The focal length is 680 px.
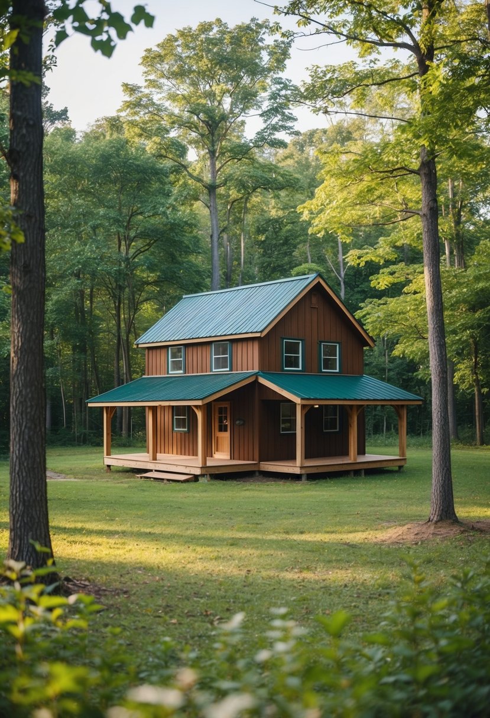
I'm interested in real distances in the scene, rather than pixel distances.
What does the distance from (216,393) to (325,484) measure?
418 cm

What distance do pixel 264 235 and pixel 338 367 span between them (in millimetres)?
23522

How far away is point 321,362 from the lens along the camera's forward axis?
2473 centimetres

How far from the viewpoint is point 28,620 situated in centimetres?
340

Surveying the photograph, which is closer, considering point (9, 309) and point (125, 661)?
point (125, 661)

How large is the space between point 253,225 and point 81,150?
14782 mm

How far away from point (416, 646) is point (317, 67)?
38.1 ft

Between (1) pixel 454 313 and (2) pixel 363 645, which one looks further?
(1) pixel 454 313

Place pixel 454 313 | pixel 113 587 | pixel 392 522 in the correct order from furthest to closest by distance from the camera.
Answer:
1. pixel 454 313
2. pixel 392 522
3. pixel 113 587

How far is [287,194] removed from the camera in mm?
46281

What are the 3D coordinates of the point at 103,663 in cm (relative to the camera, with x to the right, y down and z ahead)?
(-59, 127, 284)

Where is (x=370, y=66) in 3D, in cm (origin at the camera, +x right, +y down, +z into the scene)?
(231, -537, 1248)

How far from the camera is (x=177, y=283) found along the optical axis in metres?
37.8

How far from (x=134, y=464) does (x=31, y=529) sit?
54.6ft

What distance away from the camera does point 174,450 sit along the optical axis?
25094 mm

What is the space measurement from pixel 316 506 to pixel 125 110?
28.4m

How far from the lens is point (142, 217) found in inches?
1460

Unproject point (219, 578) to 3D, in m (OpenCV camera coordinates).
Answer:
(-0.30, 2.63, 8.13)

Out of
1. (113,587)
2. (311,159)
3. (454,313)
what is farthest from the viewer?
(311,159)

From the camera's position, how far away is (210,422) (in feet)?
79.2

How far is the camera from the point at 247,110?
37688 mm

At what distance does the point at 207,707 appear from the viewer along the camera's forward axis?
2260 millimetres

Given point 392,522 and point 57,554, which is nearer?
point 57,554
